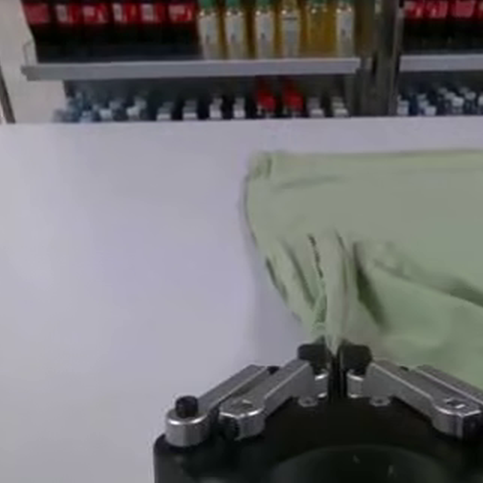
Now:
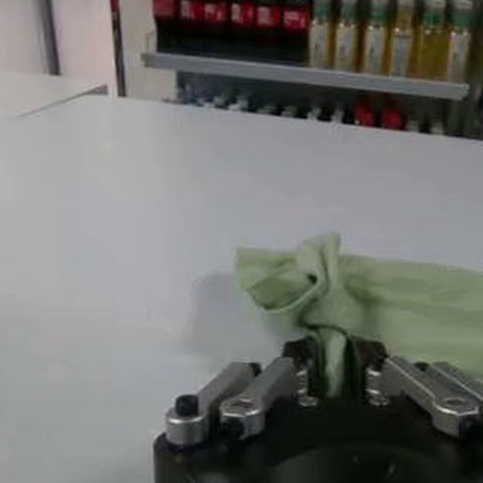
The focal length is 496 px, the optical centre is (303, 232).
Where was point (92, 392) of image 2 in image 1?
[88, 421]
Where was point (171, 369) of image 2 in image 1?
[156, 385]
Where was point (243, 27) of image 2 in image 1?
[128, 27]
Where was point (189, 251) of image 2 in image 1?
[140, 271]
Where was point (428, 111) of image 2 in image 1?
[325, 85]
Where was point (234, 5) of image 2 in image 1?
[115, 4]
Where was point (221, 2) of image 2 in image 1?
[99, 2]
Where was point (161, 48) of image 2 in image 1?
[42, 58]
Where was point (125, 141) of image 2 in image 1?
[41, 171]
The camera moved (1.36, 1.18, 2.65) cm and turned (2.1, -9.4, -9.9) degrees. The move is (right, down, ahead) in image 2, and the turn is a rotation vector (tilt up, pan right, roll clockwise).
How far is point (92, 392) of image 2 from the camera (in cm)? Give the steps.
Match in image 1: (88, 421)
Lens distortion: small
Corrected for the turn = (88, 421) rotated by (-2.1, 9.4, 9.9) degrees = (148, 399)
Shift in x = 148 − 92 = 56 px
Pixels from centre = 148 − 303 = -155 px
Depth = (focal length × move right − pixels from centre × move ahead) / shift = (496 × 1.36 − (-155) × 2.65) / 56 = (674.56 − (-410.75)) / 56 = 1085.31 / 56 = 19.4 cm
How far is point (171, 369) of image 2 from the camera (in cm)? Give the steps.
Match in image 1: (156, 385)
Lens distortion: small
Corrected for the turn = (156, 385) rotated by (-2.1, 9.4, 9.9) degrees = (215, 379)
Shift in x = 215 − 171 = 44 px
Pixels from centre = 215 − 303 = -88 px
Depth = (focal length × move right − pixels from centre × move ahead) / shift = (496 × 1.36 − (-88) × 2.65) / 44 = (674.56 − (-233.2)) / 44 = 907.76 / 44 = 20.6 cm
